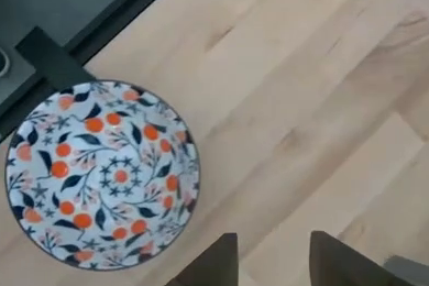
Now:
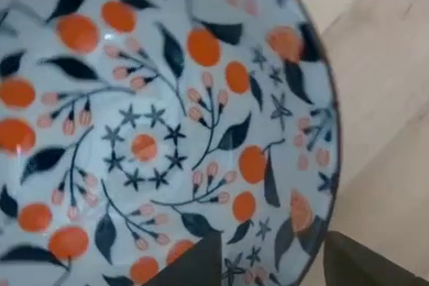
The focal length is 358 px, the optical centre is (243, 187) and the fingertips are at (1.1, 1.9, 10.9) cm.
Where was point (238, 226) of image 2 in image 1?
[165, 210]
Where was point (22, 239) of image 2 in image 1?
[62, 217]
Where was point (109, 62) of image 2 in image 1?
[106, 136]
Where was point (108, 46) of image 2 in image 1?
[106, 130]
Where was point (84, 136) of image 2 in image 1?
[91, 170]
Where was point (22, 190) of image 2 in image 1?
[61, 195]
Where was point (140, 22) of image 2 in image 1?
[122, 121]
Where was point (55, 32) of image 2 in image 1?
[84, 124]
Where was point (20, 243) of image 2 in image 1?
[61, 219]
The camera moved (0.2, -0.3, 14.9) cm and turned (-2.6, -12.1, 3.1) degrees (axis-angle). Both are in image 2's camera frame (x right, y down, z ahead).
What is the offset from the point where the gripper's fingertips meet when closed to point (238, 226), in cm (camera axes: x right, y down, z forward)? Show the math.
Same point in image 1: (165, 210)
Lens distortion: small, but the parallax is too slight for a reliable depth
Depth ≈ 9.7 cm
Right of the camera = (x − centre x) × depth ÷ focal length = (238 − 243) × 9.7 ÷ 358 = -0.1 cm
Down from the camera = (y − centre y) × depth ÷ focal length = (226 − 187) × 9.7 ÷ 358 = 1.1 cm
Offset = (right, down, depth) − fingertips = (-0.1, 1.1, 9.7) − (1.1, 1.9, 10.9) = (-1.2, -0.8, -1.2) cm
If I closed now, would that point be between the fingertips? maybe
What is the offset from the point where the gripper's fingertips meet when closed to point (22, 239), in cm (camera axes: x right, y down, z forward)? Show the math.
Same point in image 1: (62, 217)
Lens distortion: small
Corrected for the turn = (62, 217) rotated by (2.6, 12.1, -3.1) degrees = (151, 206)
Parallax in x = 151 − 22 = 129 px
Pixels from centre = 151 − 243 = -92 px
Depth = (focal length × move right − pixels from centre × move ahead) ÷ parallax = (358 × 0.2 − (-92) × 14.9) ÷ 129 = (71.6 − (-1370.8)) ÷ 129 = 1442.4 ÷ 129 = 11.2 cm
Right of the camera = (x − centre x) × depth ÷ focal length = (22 − 243) × 11.2 ÷ 358 = -6.9 cm
Down from the camera = (y − centre y) × depth ÷ focal length = (239 − 187) × 11.2 ÷ 358 = 1.6 cm
Offset = (right, down, depth) − fingertips = (-6.9, 1.6, 11.2) − (1.1, 1.9, 10.9) = (-8.0, -0.3, 0.3) cm
If I closed now, would that point be between the fingertips? no
